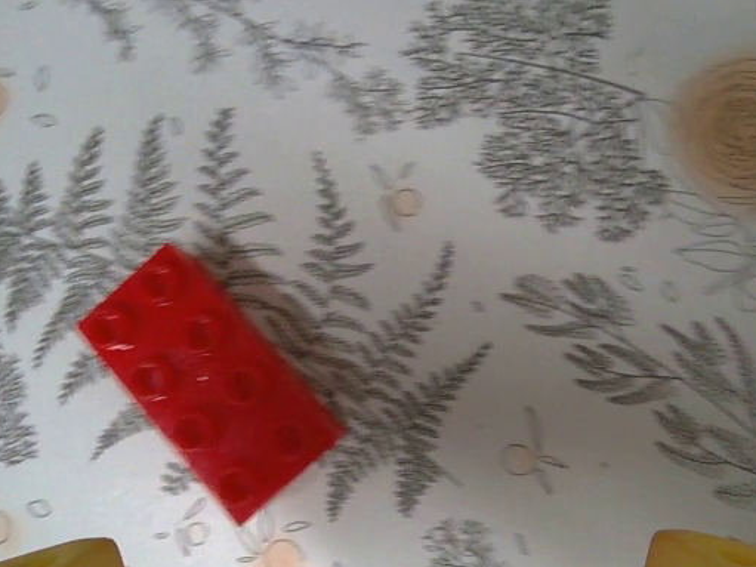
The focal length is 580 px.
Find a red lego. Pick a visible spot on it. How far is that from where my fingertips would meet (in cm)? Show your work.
Where the fingertips would meet: pixel (385, 563), depth ≈ 9.3 cm
Red lego: pixel (213, 379), depth ≈ 13.5 cm
Ahead = object depth − fingertip depth = 13.5 − 9.3 = 4.2 cm
Right of the fingertips ≈ -4.0 cm
Down from the fingertips ≈ -2.7 cm
Total distance = √(ahead² + right² + down²) = √(4.2² + (-4.0)² + (-2.7)²) = 6.4 cm
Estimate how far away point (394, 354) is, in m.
0.152
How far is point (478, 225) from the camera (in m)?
0.152
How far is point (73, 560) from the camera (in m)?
0.080
